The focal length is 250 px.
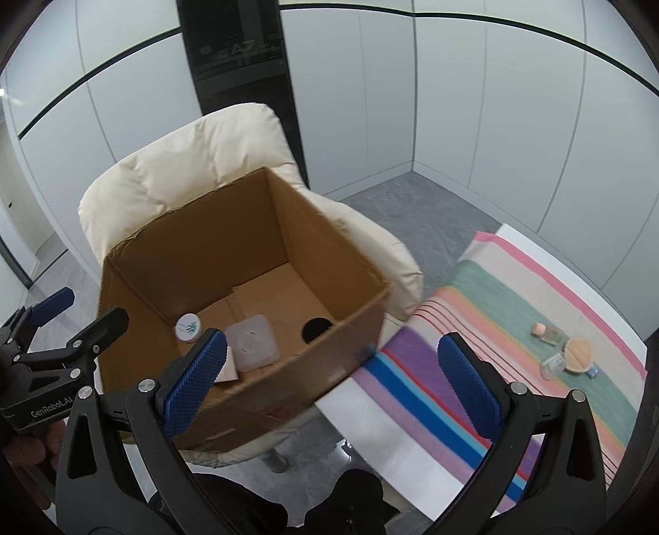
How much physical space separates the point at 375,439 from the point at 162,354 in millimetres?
341

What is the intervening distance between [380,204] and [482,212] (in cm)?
58.4

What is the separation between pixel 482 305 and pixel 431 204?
3.409 feet

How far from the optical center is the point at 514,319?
32.8cm

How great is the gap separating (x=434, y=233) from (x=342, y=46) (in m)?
0.96

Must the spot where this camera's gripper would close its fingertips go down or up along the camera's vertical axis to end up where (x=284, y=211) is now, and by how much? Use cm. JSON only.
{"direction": "up", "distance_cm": 11.1}

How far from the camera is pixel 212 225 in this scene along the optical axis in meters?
0.36

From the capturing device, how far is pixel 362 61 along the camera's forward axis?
0.90m

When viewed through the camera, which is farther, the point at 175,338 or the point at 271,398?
the point at 175,338

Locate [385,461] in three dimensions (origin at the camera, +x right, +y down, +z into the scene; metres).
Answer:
(0.067, 0.245, 0.231)

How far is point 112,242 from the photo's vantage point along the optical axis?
365 mm

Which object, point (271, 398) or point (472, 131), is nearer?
point (271, 398)

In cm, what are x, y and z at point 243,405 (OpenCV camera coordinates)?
(-7.4, 12.5, 18.2)

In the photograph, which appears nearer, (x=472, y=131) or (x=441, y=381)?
(x=441, y=381)

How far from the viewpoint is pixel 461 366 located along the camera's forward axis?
0.08m

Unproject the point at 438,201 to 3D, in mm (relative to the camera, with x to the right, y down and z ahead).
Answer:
(596, -322, 1296)

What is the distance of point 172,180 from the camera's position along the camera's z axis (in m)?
0.45

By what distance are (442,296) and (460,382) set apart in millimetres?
327

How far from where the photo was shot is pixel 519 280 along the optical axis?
377 mm

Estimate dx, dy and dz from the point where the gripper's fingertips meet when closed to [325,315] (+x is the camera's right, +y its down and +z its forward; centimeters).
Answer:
(-0.9, 6.1, 30.0)

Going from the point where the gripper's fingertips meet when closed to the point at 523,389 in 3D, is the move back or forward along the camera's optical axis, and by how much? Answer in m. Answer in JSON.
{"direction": "back", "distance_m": 0.072}

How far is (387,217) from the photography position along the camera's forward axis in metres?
1.25

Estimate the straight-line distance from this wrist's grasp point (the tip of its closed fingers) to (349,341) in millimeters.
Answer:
101

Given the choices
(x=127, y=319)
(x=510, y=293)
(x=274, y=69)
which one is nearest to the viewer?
(x=127, y=319)

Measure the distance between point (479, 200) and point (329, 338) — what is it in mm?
1349

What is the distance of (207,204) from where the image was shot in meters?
0.34

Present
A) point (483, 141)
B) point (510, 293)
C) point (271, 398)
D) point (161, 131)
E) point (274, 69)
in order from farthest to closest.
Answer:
point (483, 141) > point (274, 69) > point (161, 131) > point (510, 293) > point (271, 398)
